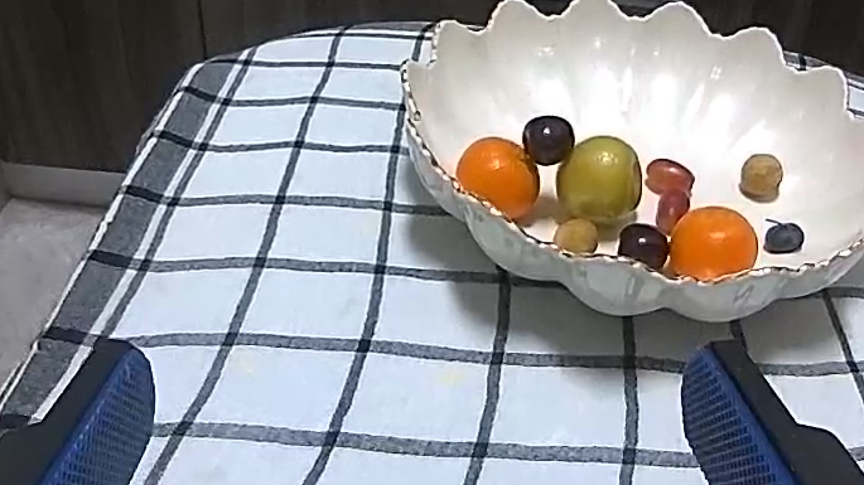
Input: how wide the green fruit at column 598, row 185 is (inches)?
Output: 1.8 inches
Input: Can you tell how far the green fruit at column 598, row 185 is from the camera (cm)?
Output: 38.9 centimetres
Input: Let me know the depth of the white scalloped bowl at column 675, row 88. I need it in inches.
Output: 20.0 inches
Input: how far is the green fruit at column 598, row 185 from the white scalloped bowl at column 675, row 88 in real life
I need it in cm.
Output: 15.7 centimetres
